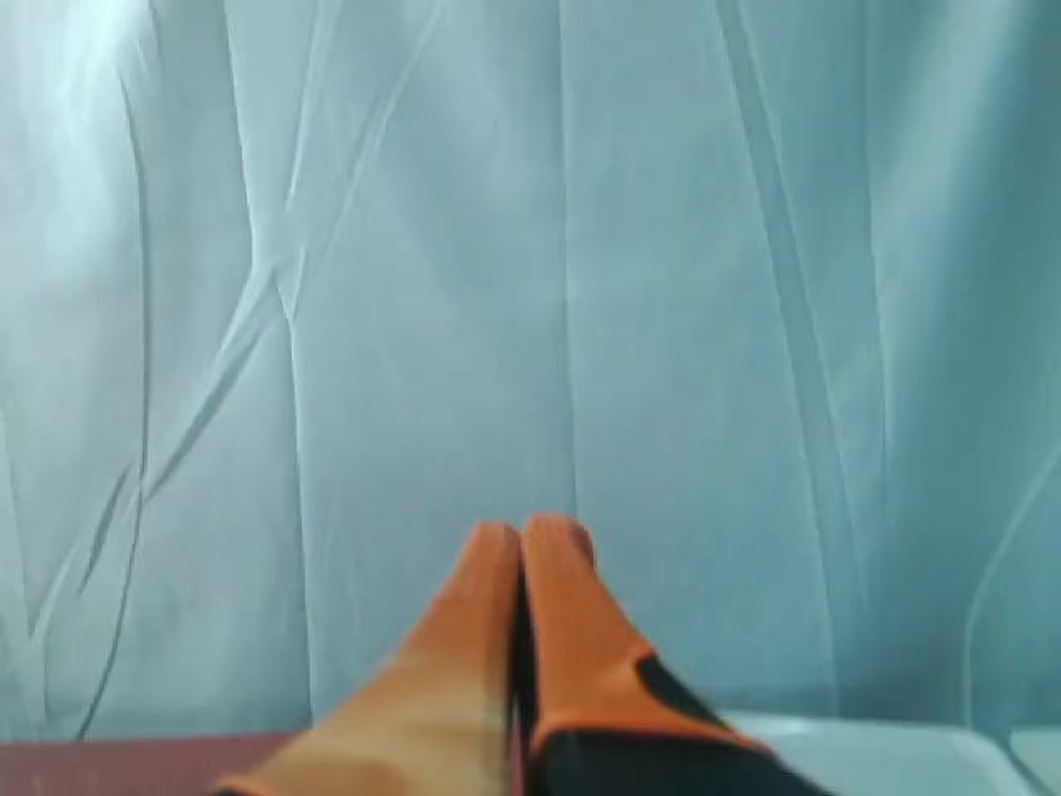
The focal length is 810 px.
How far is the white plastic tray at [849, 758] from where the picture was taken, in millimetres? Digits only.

656

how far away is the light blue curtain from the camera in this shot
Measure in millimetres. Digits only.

730

